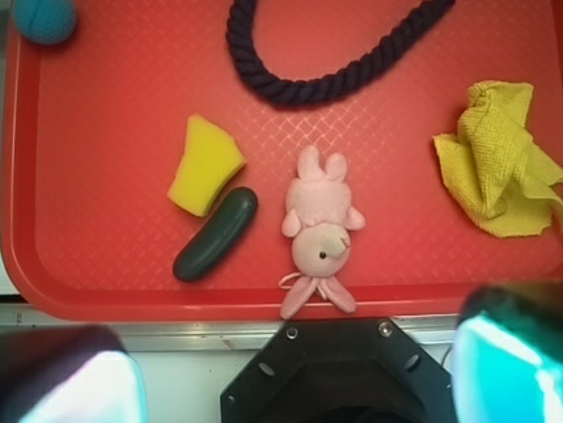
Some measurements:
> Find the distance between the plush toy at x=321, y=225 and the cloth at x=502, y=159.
127 mm
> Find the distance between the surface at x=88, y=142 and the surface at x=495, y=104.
289 mm
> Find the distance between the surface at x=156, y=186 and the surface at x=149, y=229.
31 mm
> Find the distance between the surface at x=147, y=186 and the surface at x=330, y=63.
160 mm
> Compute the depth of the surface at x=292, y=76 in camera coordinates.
312 mm
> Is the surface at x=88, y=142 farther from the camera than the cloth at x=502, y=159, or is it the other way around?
The surface at x=88, y=142
